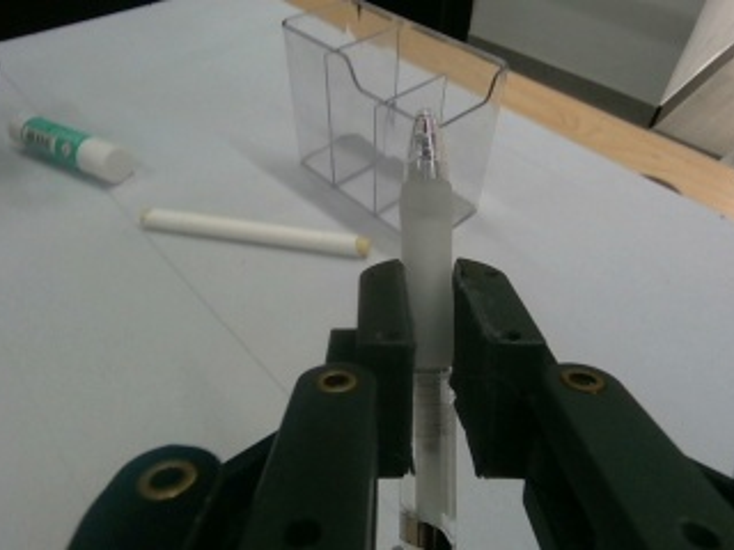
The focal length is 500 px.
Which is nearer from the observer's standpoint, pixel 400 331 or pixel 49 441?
pixel 400 331

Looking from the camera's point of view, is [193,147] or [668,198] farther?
[193,147]

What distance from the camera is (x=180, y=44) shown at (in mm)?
503

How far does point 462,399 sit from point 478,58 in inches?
9.35

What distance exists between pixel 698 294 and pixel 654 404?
89 millimetres

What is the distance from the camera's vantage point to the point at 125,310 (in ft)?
0.915

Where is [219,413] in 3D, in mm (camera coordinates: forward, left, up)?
(238, 70, -66)

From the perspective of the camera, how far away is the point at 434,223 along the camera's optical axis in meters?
0.094

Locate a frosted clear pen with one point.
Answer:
(427, 216)

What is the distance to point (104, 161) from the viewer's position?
337 mm

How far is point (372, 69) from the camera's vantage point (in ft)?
1.029

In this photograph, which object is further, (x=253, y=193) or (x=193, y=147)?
(x=193, y=147)

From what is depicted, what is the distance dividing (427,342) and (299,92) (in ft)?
0.870

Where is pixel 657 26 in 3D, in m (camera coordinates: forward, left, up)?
(1.407, -0.843, 0.723)

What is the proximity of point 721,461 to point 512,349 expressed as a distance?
21.6 centimetres

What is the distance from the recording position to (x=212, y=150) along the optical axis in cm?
38.3

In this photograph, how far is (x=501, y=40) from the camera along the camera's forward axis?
1.775 meters

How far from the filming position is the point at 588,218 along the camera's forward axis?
1.083 feet

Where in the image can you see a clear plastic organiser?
(393,104)
